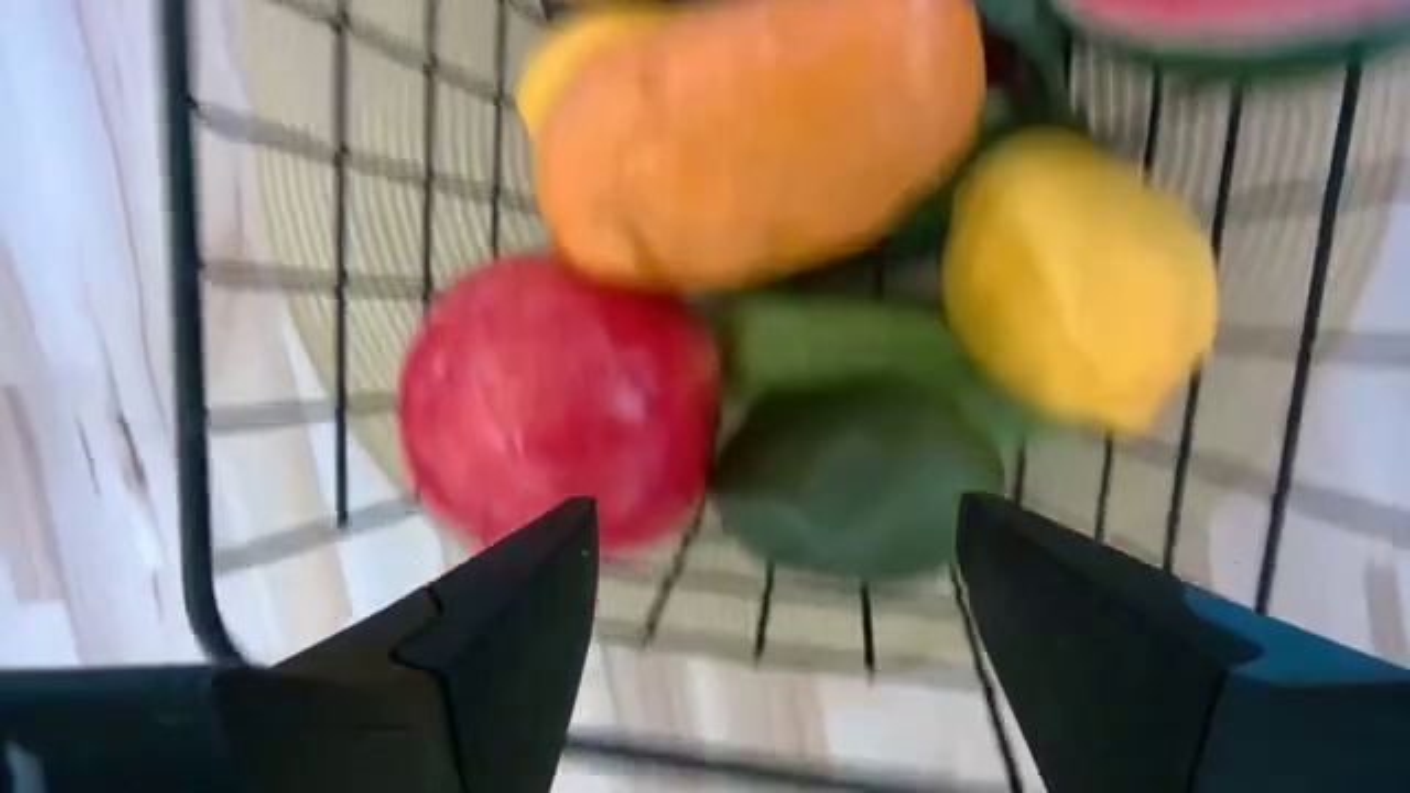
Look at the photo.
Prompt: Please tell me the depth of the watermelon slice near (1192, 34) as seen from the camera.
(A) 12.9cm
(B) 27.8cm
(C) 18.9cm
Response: (A) 12.9cm

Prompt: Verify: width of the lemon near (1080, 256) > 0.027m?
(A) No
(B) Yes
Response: (B) Yes

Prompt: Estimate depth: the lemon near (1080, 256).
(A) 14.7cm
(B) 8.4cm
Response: (A) 14.7cm

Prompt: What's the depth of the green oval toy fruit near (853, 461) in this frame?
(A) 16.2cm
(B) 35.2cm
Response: (A) 16.2cm

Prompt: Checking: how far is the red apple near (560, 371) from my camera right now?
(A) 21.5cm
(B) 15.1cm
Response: (B) 15.1cm

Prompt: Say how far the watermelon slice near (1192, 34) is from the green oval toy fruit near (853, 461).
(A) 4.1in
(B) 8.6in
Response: (A) 4.1in

